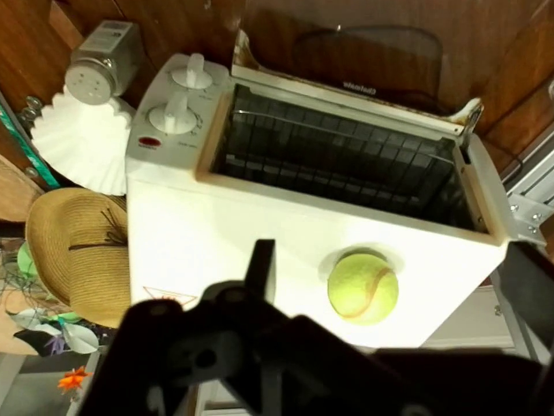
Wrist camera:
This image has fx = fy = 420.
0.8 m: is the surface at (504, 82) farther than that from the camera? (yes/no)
No.
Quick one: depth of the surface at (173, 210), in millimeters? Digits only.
363
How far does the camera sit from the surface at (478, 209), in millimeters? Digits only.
415
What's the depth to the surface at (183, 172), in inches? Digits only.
13.3
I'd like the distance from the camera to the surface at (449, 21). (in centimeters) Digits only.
43.1
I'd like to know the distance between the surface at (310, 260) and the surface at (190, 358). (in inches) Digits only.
11.4
